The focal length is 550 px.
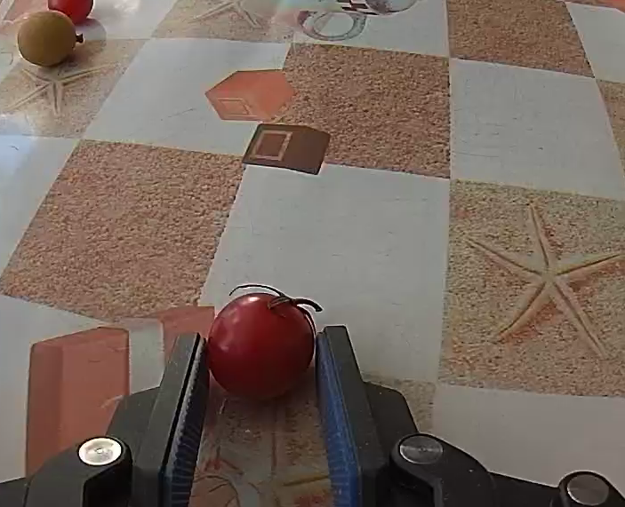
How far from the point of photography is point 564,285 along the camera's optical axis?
14.0 centimetres

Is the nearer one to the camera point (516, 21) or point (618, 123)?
point (618, 123)

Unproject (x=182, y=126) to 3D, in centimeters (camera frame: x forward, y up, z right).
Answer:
(18.3, 4.4, -4.5)

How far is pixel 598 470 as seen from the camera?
11.0 centimetres

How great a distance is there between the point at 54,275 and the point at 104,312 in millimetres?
22

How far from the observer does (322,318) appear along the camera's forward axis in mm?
138

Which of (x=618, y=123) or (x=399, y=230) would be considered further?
(x=618, y=123)

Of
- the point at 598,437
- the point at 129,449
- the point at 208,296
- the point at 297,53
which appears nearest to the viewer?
the point at 129,449

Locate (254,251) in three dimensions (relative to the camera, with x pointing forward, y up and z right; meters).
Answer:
(0.151, 0.000, -0.016)

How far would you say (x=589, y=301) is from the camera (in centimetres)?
13.6

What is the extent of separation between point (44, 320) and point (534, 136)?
164 millimetres

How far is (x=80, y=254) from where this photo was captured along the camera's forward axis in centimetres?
15.2

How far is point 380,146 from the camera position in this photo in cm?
17.3

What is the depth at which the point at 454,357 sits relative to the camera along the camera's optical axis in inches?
5.14

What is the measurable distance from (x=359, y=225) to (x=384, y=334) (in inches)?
1.35

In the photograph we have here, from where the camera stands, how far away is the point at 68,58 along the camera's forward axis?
215mm

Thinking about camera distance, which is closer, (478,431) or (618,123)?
(478,431)

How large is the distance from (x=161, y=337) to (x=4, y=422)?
0.048 m

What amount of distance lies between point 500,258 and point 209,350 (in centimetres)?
8.2

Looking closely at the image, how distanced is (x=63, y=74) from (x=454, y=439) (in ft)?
0.668

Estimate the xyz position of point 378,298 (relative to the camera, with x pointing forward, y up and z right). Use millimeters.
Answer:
(141, -12, 17)

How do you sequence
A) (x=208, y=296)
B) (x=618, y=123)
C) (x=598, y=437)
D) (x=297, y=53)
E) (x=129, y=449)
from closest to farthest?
(x=129, y=449) → (x=598, y=437) → (x=208, y=296) → (x=618, y=123) → (x=297, y=53)

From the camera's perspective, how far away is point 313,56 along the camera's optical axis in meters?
0.203
